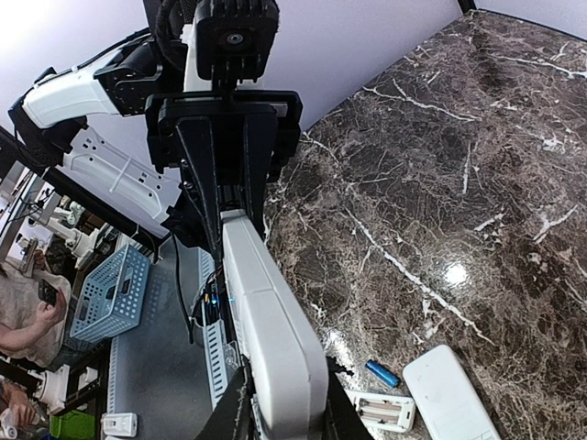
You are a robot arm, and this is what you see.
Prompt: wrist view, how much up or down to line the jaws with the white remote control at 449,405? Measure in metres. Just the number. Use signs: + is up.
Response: -0.157

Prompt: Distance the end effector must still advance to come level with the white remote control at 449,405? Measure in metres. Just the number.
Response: 0.067

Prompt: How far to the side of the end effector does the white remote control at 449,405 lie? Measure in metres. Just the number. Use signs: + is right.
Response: 0.147

